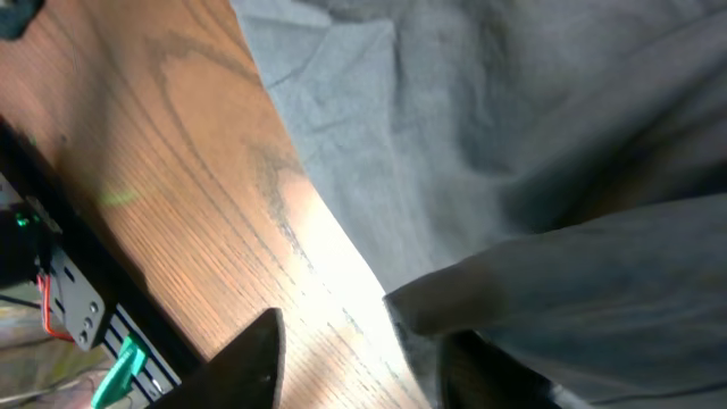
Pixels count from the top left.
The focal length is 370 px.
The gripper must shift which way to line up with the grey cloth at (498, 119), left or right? right
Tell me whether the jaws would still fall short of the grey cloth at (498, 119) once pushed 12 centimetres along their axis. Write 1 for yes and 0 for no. 0
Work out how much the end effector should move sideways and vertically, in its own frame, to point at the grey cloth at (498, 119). right: 5.4 centimetres and up: 4.1 centimetres
